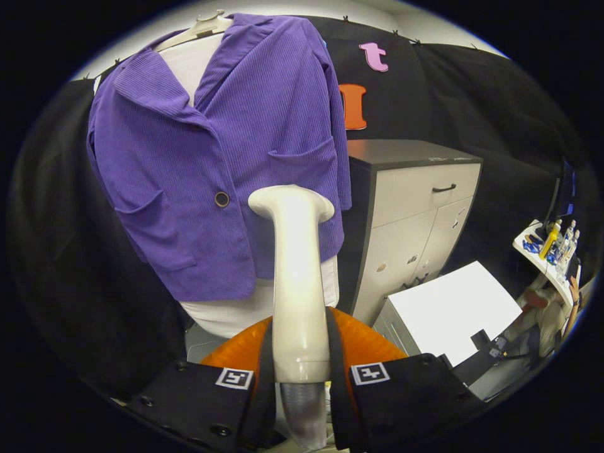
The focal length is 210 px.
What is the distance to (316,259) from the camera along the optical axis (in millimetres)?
146

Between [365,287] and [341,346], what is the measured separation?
1.913 feet

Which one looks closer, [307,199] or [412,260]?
[307,199]

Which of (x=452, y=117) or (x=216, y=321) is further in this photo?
(x=452, y=117)

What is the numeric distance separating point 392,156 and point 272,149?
11.14 inches

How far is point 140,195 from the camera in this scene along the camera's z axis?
23.9 centimetres

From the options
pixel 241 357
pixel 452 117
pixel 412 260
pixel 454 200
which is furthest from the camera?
pixel 452 117

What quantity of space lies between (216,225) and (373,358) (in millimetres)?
287

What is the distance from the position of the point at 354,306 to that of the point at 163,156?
28.67 inches

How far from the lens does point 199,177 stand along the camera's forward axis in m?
0.261

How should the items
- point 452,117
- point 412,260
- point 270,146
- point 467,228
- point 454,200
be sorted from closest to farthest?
point 270,146
point 454,200
point 412,260
point 452,117
point 467,228

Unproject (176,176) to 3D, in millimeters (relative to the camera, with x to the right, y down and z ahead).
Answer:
(-181, -85, 250)

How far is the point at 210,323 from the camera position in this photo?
40.8 centimetres

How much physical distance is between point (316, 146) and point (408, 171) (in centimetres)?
22.6

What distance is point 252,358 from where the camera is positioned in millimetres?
78

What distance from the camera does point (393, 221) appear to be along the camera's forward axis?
1.544 feet

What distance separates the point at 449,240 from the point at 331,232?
2.031 ft

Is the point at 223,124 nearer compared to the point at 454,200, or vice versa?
the point at 223,124

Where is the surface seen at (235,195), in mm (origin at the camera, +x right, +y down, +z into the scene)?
(-94, -50, 280)

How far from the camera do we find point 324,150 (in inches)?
11.40

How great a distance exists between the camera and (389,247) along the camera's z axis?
1.735 ft

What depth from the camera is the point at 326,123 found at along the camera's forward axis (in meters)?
0.289

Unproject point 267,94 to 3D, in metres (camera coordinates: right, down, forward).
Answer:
(-0.052, -0.226, 0.241)
